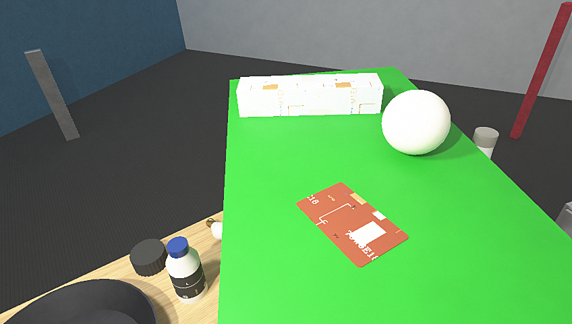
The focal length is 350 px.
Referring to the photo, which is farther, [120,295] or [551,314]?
[120,295]

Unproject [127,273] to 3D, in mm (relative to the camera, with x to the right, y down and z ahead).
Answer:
(-274, 192, 597)

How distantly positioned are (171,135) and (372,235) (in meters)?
2.509

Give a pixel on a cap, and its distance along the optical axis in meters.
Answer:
(148, 257), 0.585 meters

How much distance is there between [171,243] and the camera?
1.646ft

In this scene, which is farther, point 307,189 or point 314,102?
point 314,102

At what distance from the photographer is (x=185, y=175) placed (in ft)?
7.187

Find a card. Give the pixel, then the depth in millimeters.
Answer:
[352,223], 292 millimeters

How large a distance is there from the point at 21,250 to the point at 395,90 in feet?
6.595

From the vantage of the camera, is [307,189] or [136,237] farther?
[136,237]

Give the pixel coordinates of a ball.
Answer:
[416, 122]

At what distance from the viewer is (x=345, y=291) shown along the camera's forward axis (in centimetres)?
24.1

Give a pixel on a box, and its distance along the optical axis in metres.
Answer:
[309, 95], 0.433 metres

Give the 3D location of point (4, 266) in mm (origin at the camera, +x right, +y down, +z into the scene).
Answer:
(-1350, 500, 1663)

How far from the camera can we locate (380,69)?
56.5 centimetres

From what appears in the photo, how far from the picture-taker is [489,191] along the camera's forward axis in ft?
1.045

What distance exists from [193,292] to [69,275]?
141.2 centimetres

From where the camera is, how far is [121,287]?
0.531m

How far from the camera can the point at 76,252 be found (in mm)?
1716

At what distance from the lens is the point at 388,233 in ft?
0.922

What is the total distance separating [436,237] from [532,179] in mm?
2180
